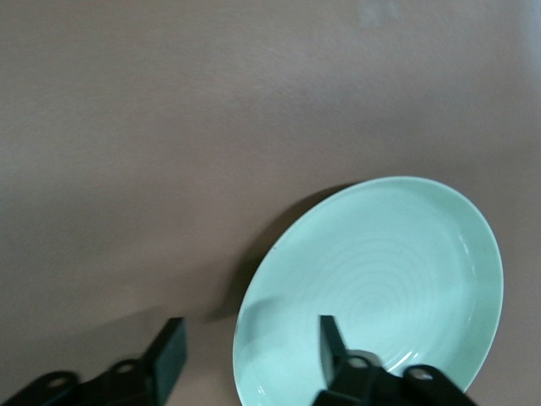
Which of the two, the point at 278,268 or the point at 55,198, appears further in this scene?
the point at 278,268

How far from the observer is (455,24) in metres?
0.188

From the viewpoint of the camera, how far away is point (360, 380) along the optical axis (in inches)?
4.03

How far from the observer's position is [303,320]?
0.629 feet

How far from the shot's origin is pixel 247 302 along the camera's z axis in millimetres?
172

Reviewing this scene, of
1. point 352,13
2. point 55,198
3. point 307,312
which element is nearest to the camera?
point 55,198

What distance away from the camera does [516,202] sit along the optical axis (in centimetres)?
22.8

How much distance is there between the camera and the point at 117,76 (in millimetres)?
144

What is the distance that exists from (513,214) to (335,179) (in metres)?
0.145

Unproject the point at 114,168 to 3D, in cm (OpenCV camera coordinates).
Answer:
(-7.1, -1.6, 15.0)

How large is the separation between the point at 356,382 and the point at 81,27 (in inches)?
6.70

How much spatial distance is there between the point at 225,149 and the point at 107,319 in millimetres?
102

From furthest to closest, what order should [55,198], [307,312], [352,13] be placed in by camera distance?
[307,312], [352,13], [55,198]

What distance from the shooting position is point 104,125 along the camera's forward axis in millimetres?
146

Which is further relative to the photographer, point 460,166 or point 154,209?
point 460,166

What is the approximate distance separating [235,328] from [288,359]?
5.0cm

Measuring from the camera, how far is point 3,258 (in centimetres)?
14.4

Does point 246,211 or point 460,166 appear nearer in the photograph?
point 246,211

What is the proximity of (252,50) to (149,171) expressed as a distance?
76 mm

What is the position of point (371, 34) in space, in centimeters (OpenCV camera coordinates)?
(5.4, -9.0, 17.5)

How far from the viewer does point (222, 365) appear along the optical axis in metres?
0.184

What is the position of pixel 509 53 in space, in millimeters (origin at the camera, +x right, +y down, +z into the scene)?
(148, -93, 203)

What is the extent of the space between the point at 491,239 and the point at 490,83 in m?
0.097
